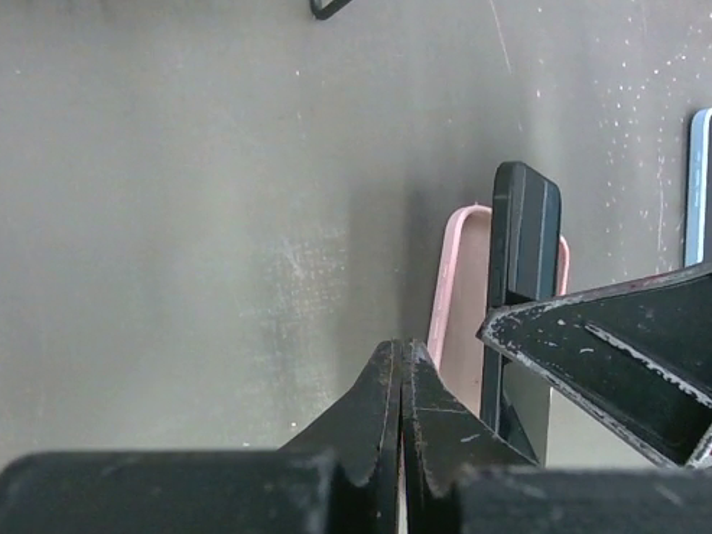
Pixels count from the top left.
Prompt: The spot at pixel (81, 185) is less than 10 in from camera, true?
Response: yep

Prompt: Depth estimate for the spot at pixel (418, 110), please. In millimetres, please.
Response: 277 mm

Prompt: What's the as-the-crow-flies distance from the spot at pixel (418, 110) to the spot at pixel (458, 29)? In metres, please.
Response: 0.052 m

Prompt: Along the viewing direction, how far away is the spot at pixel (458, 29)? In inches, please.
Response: 11.4 in

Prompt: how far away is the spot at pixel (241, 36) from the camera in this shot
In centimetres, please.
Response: 24.2 cm

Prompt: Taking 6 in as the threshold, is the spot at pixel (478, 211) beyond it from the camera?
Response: yep

